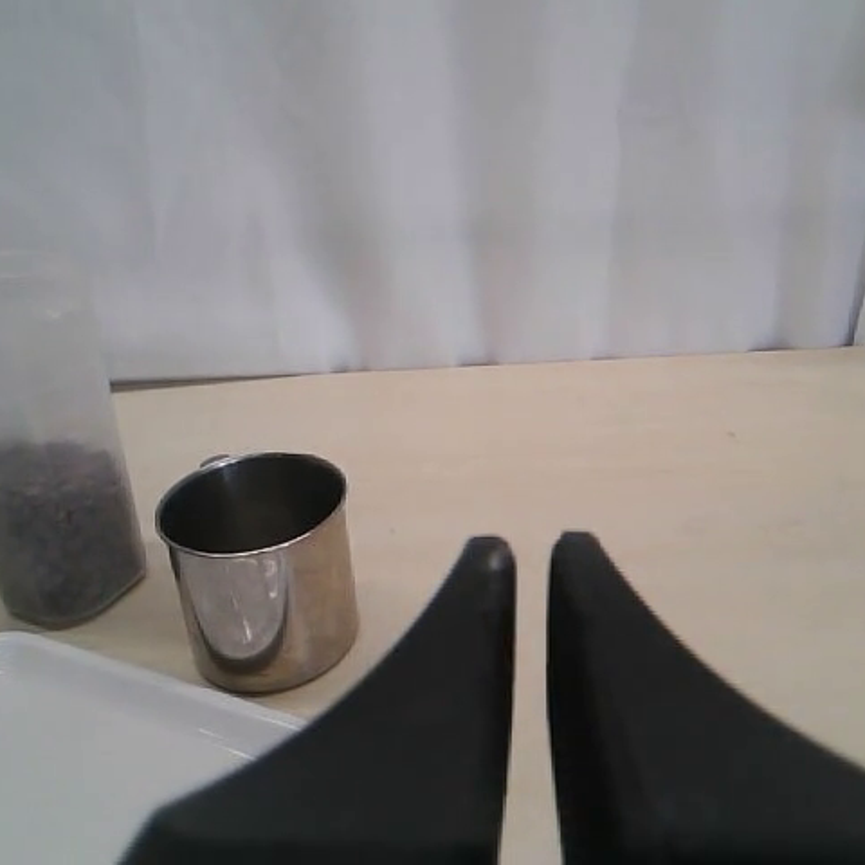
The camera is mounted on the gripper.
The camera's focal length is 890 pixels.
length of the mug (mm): 111
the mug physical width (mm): 74
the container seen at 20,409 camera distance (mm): 396
